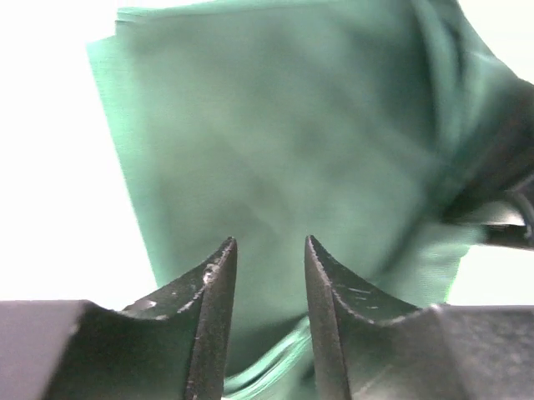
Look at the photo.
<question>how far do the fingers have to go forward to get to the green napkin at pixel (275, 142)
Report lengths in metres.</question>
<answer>0.056 metres or so.</answer>
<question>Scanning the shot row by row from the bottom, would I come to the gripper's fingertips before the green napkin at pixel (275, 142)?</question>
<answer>Yes.</answer>
